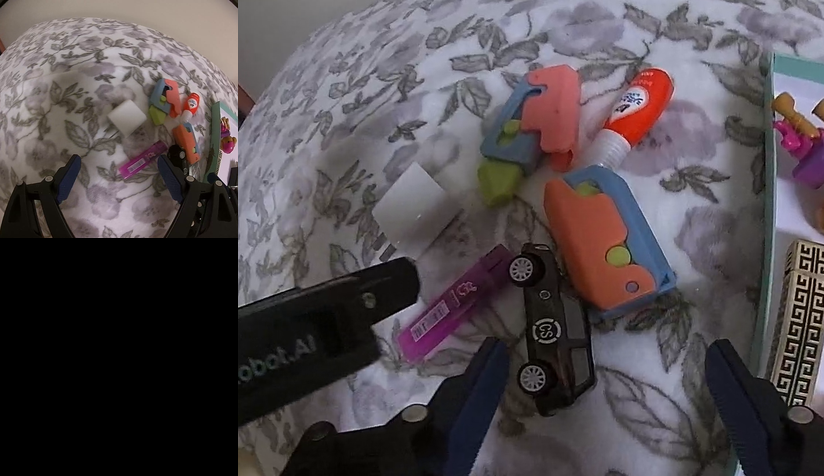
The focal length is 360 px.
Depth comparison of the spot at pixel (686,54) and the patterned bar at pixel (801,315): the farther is the spot at pixel (686,54).
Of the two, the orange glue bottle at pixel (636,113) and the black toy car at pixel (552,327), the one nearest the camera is the black toy car.
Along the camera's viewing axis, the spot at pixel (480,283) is 17.5cm out.
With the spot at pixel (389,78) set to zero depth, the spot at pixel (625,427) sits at -18.3cm.
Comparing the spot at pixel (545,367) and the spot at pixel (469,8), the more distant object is the spot at pixel (469,8).
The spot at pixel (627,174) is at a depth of 18.2cm.
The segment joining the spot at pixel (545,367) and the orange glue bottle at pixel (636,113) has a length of 13.3cm.
